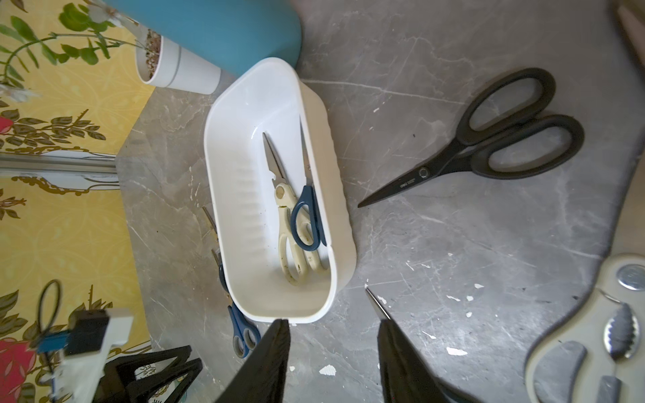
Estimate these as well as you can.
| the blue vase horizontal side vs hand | Left. |
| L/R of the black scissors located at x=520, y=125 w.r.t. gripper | Right. |
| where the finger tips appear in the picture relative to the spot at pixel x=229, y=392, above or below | Above. |
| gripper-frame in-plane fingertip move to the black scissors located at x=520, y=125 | Right by 14.5 cm; up by 6.0 cm. |
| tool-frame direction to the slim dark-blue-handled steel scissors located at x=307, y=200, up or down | Down. |
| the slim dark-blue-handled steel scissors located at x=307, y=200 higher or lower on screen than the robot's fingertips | Higher. |
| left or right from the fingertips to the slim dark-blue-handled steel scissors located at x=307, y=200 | Left. |
